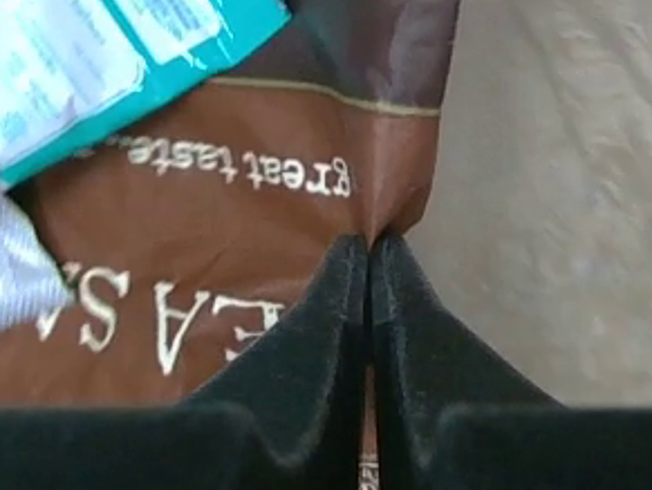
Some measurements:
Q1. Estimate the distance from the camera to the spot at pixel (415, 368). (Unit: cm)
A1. 9.0

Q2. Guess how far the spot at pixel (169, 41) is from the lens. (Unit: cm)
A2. 16.7

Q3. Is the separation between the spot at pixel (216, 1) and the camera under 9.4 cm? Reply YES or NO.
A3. NO

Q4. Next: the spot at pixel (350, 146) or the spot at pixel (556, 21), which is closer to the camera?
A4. spot at pixel (350, 146)

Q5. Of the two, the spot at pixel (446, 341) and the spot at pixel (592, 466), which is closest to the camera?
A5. spot at pixel (592, 466)

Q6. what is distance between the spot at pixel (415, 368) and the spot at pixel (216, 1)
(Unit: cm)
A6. 9.6

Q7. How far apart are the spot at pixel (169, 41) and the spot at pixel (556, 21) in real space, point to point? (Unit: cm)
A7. 8.9

